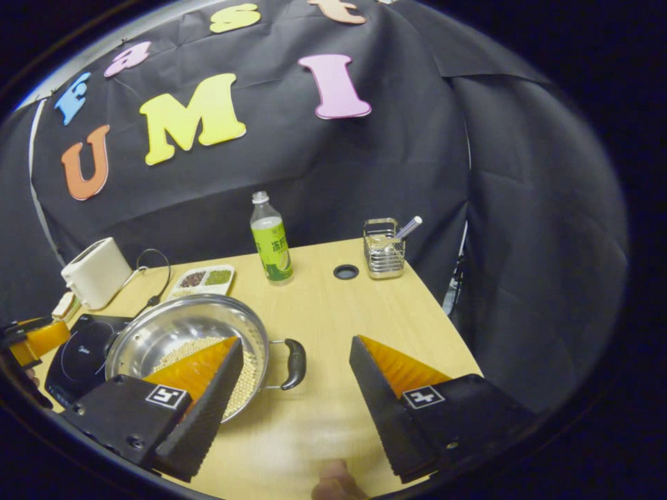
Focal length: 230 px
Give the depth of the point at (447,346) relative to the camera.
11.1 inches.
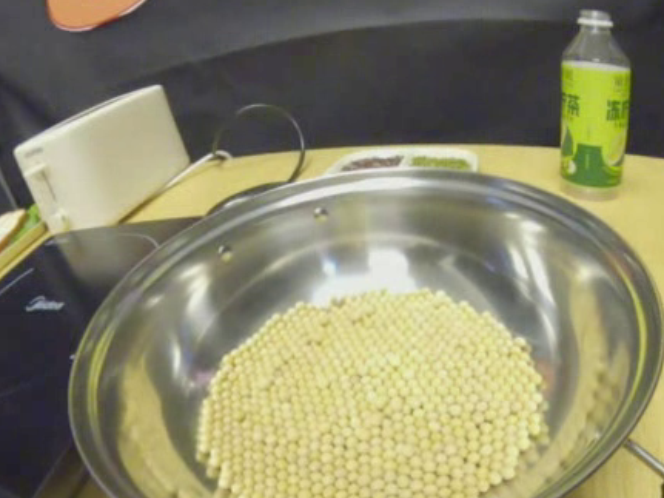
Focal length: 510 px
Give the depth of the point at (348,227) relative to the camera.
12.4 inches.
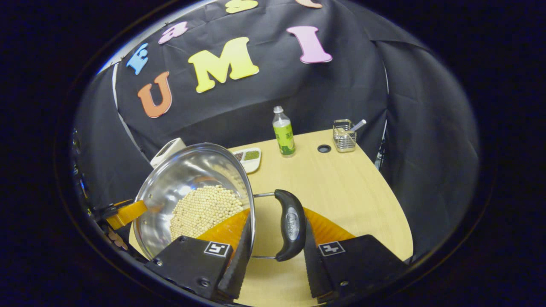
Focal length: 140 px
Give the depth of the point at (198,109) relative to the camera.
26.7 inches.
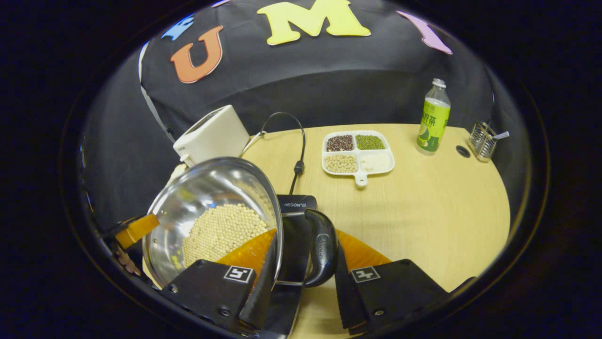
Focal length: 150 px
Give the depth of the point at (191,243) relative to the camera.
7.6 inches.
